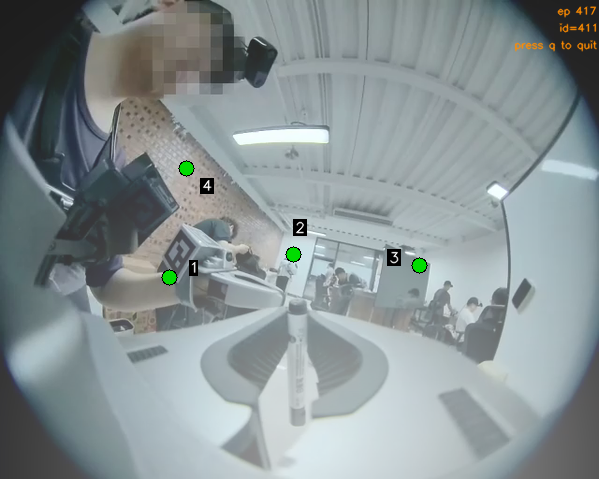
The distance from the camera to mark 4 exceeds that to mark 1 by 1.40 metres.
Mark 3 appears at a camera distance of 1.67 metres.
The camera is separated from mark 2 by 4.98 metres.
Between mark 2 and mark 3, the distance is 3.85 metres.
